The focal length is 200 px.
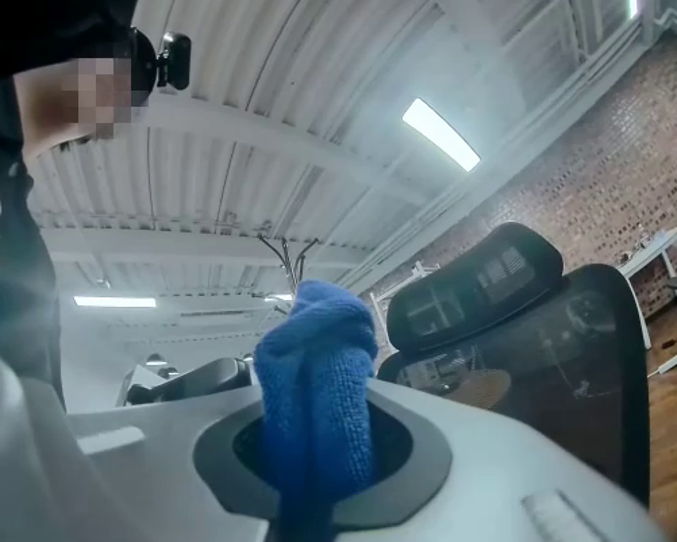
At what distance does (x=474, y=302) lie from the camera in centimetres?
35.8

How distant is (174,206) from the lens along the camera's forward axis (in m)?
1.809

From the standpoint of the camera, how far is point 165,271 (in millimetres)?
2626

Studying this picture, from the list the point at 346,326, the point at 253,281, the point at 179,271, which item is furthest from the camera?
the point at 253,281

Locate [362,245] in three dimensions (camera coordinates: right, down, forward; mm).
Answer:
(464, -489, 3845)

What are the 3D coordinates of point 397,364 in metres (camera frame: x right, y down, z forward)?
(0.145, 0.225, 0.458)

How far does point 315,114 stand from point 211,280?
3.178m

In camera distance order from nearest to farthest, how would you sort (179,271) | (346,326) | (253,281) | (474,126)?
(346,326) < (474,126) < (179,271) < (253,281)

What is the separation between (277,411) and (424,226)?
3.376m

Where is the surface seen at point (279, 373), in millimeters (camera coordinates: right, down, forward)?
(-22, 39, 70)

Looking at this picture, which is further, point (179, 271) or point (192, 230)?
point (179, 271)

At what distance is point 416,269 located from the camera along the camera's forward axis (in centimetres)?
266.7

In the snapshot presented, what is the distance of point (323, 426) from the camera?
66mm

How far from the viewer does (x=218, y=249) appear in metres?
2.387

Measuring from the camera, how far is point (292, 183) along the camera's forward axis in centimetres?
215.9

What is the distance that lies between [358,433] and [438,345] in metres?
0.400

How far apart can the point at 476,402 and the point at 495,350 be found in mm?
104

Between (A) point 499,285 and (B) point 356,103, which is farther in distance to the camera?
(B) point 356,103

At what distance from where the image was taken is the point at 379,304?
3214 mm

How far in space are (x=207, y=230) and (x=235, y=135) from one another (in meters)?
1.462

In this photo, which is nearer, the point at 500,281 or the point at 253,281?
the point at 500,281

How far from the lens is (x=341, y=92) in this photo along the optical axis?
142.3 centimetres

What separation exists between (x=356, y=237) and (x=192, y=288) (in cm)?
320.6
